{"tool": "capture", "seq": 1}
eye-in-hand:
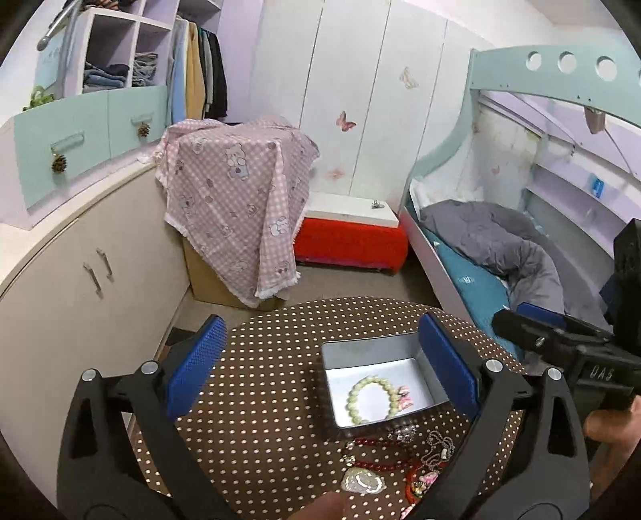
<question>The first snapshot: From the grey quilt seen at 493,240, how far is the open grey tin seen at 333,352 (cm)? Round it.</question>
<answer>117</answer>
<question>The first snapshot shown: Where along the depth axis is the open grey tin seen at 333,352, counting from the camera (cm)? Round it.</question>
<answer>24</answer>
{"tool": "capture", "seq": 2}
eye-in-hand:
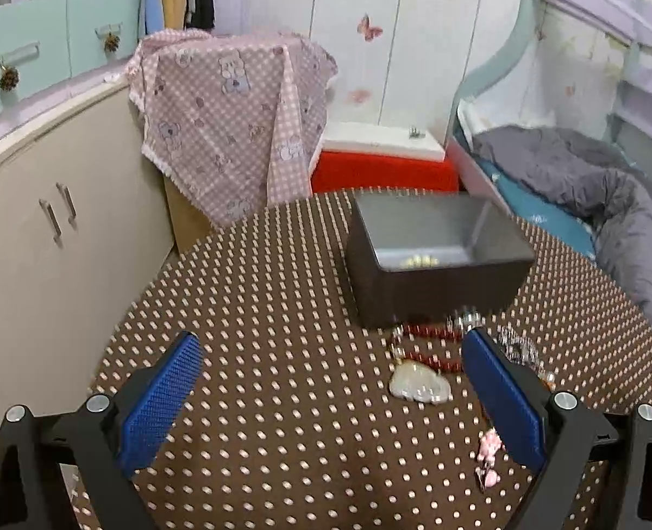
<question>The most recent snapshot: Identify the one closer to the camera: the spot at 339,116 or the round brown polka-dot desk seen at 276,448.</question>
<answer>round brown polka-dot desk seen at 276,448</answer>
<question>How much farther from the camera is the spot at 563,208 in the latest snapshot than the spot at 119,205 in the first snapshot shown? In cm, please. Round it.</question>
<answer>46</answer>
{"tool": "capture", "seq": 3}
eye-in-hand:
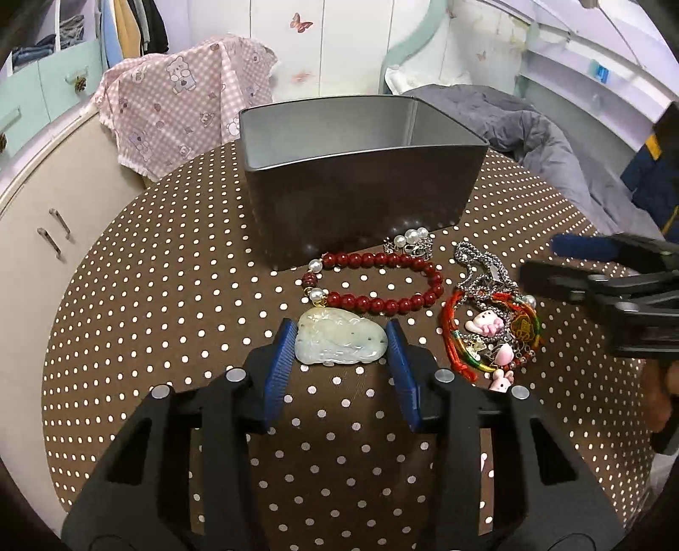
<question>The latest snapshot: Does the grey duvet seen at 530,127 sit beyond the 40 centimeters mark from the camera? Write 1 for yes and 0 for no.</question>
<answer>1</answer>
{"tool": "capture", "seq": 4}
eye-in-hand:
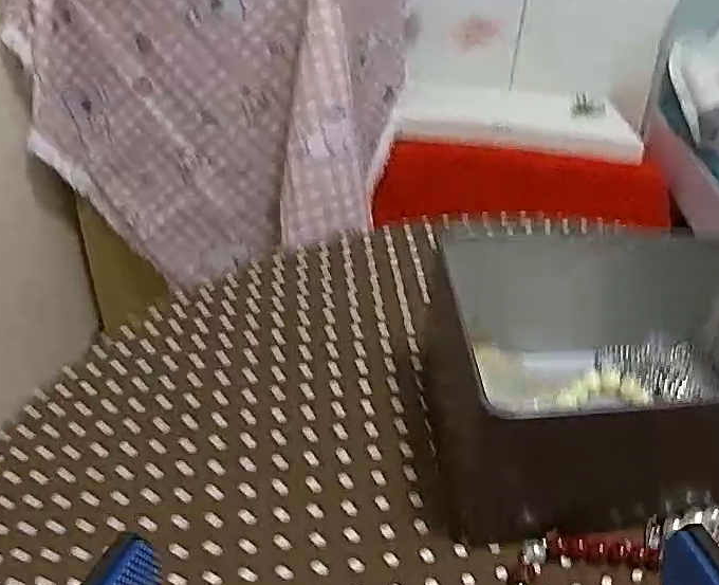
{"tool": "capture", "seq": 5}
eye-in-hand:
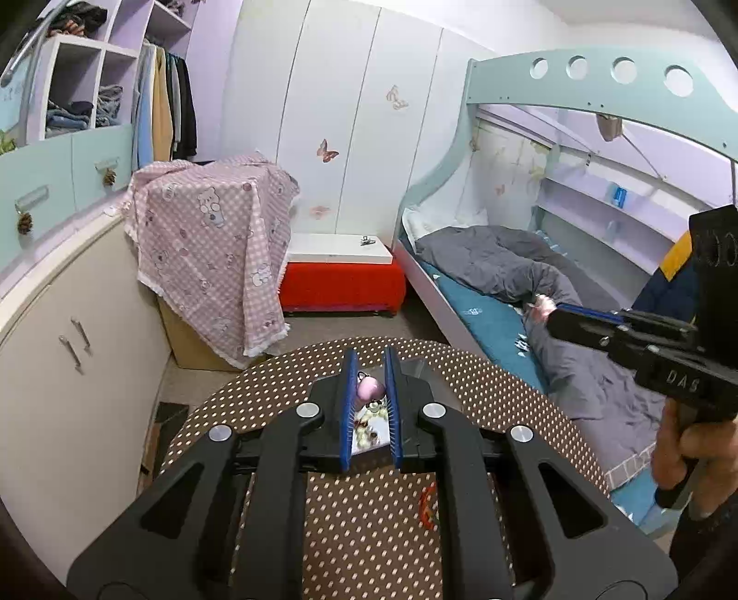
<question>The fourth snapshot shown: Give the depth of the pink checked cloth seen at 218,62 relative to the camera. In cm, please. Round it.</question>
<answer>87</answer>
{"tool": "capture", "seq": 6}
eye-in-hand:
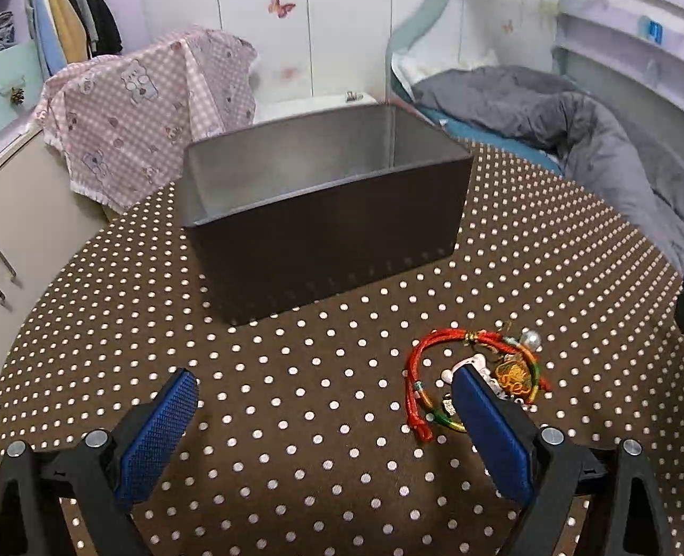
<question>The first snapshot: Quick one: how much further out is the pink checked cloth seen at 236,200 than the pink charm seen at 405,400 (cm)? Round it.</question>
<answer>62</answer>
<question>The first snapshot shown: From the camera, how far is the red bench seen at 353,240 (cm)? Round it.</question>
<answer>141</answer>
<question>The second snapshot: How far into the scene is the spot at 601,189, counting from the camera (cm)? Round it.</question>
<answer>84</answer>
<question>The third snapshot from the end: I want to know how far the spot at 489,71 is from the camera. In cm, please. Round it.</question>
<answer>156</answer>
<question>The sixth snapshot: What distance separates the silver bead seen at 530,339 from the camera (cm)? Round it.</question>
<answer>14</answer>
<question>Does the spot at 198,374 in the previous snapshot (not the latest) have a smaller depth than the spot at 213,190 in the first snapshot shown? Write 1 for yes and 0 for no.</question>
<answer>0</answer>
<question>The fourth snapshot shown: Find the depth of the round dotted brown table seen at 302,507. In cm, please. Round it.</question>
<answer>22</answer>
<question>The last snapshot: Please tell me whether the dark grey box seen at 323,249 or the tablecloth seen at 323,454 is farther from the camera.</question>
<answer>dark grey box</answer>
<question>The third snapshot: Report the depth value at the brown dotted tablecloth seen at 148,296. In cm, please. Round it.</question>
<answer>13</answer>
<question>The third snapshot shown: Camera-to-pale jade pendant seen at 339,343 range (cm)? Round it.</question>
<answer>11</answer>
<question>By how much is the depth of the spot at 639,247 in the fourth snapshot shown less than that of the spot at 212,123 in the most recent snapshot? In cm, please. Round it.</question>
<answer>47</answer>
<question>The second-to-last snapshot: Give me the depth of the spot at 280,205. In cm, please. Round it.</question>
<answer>119</answer>
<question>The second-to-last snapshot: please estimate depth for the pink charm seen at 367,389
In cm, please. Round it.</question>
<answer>11</answer>
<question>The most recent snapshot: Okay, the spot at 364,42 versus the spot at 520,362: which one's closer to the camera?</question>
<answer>spot at 520,362</answer>
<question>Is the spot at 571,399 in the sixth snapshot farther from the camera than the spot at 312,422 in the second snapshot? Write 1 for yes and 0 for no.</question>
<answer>0</answer>
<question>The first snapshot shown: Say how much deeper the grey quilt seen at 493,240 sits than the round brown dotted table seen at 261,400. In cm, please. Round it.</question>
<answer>80</answer>
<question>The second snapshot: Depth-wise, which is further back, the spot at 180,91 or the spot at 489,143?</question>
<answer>spot at 489,143</answer>
